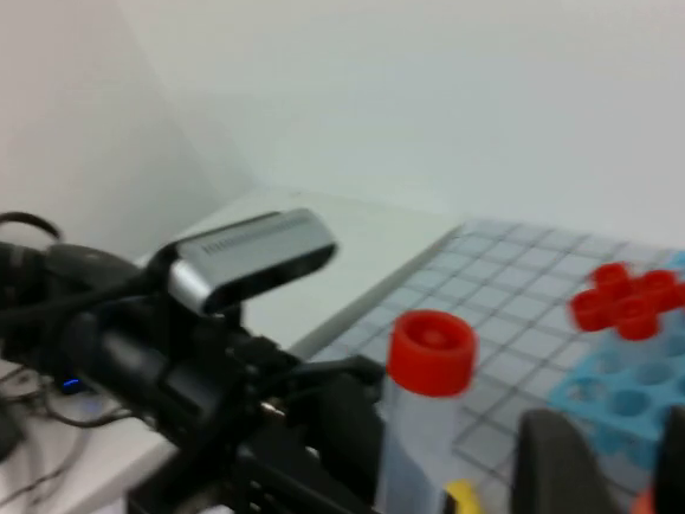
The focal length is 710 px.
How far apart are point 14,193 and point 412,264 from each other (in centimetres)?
74.2

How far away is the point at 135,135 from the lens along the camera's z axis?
1351mm

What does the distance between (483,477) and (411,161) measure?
505mm

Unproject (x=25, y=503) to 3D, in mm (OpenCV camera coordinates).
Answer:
(-317, 248, 711)

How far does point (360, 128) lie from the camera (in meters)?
0.979

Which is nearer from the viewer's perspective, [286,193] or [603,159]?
[603,159]

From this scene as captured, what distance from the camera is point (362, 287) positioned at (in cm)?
87.5

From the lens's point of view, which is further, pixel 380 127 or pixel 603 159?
pixel 380 127

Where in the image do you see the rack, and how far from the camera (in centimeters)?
(620,399), 46.6 centimeters

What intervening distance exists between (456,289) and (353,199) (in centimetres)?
37.5

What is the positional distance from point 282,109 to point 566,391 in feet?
2.407

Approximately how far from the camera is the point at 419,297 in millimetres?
787

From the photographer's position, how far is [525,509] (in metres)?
0.103

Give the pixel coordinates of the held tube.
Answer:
(425, 430)

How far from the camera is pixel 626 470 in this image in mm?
463

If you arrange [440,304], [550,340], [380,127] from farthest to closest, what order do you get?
1. [380,127]
2. [440,304]
3. [550,340]

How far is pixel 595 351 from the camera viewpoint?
0.494m

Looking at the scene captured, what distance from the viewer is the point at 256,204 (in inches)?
50.01

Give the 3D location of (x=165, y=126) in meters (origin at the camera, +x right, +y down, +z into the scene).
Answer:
(-0.346, -0.256, 1.388)
